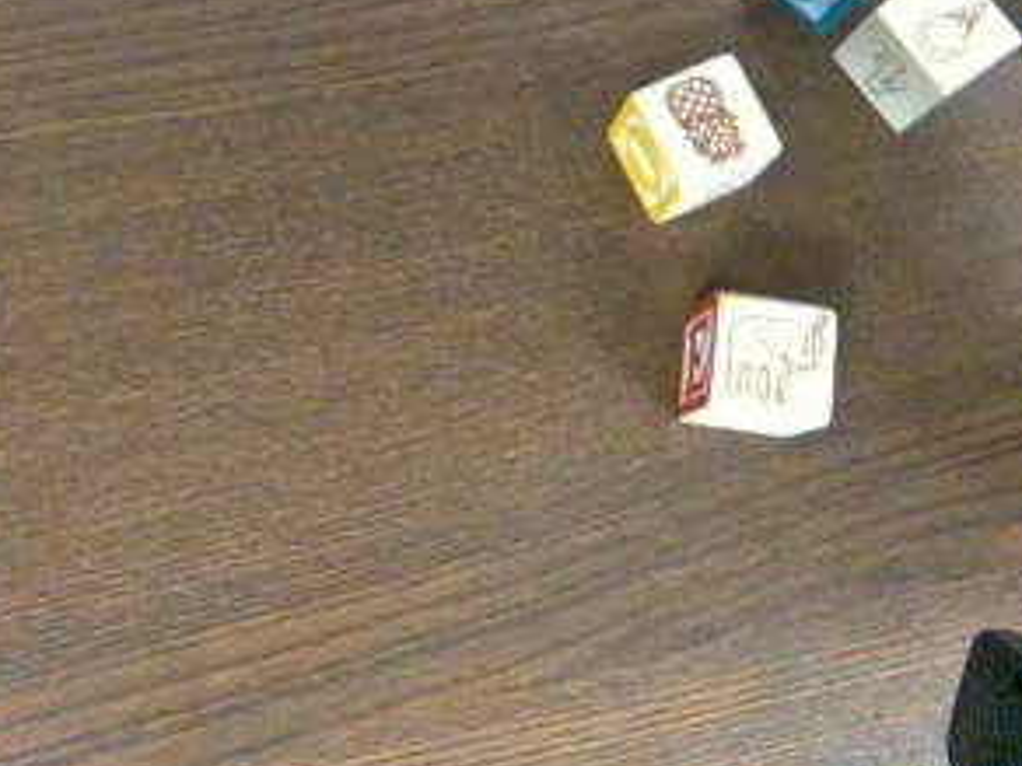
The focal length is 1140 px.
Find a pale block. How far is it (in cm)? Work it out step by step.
Pixel: (694, 131)
Edges: (628, 170), (757, 106)
Apparent size = √((757 - 628)² + (170 - 106)²) = 144 px
Actual size ≈ 3.7 cm
Distance from the camera = focal length × actual size / apparent size = 1140 × 3.7 / 144 = 29.3 cm
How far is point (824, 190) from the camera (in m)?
0.32
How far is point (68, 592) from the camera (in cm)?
28.9
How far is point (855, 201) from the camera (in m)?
0.32
